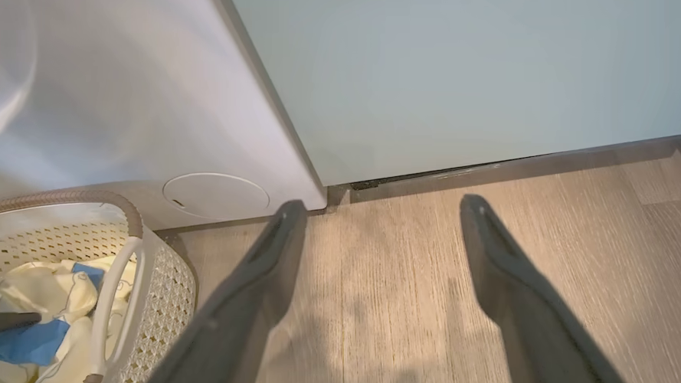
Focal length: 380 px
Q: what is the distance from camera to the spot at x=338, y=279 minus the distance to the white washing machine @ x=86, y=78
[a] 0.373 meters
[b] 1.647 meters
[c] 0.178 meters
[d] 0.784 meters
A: c
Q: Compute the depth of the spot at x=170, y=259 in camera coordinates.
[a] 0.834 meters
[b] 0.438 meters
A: b
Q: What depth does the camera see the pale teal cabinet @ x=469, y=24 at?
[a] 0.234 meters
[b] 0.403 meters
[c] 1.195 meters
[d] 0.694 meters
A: a
